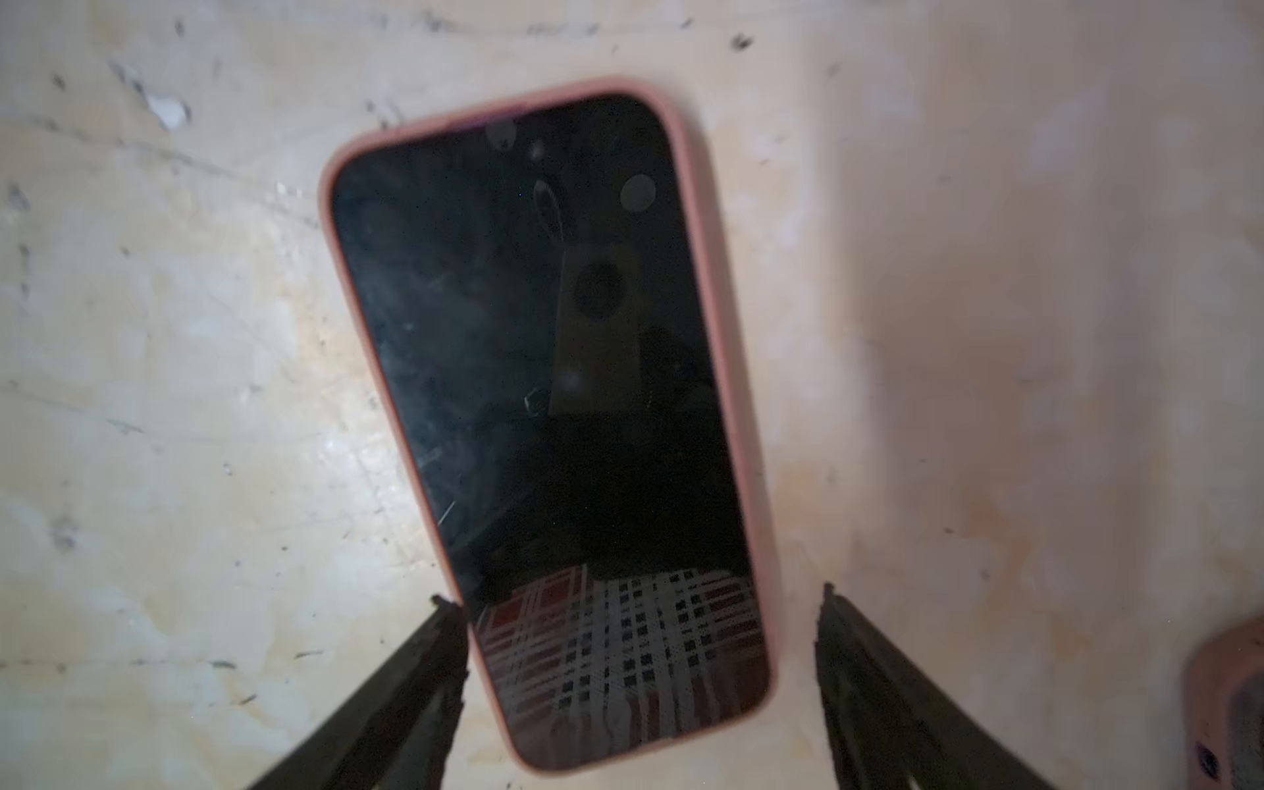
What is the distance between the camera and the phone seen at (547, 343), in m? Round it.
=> It's about 0.10 m away.
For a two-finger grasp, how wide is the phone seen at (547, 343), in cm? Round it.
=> My estimate is 8 cm.
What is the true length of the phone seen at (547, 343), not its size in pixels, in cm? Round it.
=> About 16 cm, I think.
